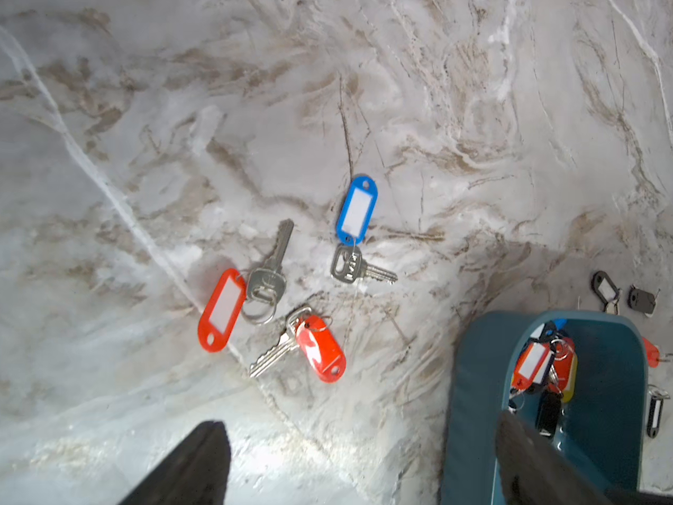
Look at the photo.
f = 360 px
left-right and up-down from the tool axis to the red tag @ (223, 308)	left 7.8 cm and down 3.6 cm
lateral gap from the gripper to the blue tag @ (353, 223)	left 0.7 cm
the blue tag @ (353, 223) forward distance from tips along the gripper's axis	16.0 cm
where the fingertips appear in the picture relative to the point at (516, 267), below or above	below
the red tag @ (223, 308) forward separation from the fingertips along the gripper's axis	9.6 cm
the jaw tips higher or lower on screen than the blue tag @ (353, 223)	lower
